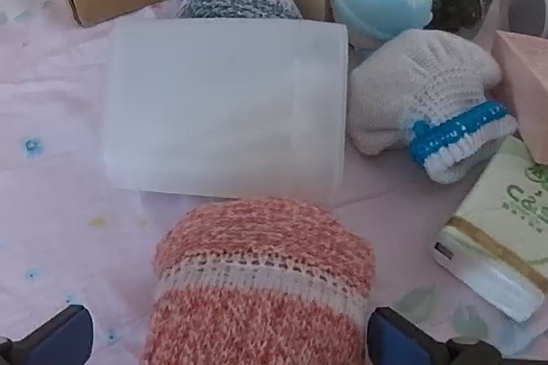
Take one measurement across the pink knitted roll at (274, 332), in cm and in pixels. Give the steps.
Physical size ~ 6.1 cm
Endpoints: (152, 312), (363, 347)
Size in the image = sqrt((363 - 152)**2 + (347 - 312)**2) = 214 px
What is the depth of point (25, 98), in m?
0.229
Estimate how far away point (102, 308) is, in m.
0.169
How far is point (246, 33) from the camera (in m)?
0.164
